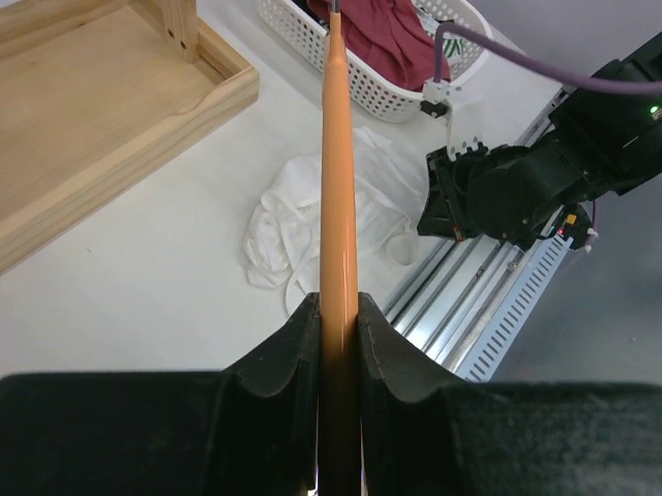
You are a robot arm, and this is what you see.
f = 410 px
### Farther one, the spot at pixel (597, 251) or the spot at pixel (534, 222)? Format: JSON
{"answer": "spot at pixel (597, 251)"}

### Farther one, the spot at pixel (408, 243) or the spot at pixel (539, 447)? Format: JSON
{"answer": "spot at pixel (408, 243)"}

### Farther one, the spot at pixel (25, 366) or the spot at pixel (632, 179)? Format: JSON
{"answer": "spot at pixel (25, 366)"}

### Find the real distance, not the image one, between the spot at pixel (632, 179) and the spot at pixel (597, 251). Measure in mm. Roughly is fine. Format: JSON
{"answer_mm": 345}

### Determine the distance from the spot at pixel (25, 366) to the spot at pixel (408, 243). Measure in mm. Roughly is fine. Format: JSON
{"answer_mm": 431}

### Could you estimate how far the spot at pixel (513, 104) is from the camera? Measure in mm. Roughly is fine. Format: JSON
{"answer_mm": 674}

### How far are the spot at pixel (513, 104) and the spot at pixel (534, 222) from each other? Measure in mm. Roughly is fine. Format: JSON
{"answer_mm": 464}

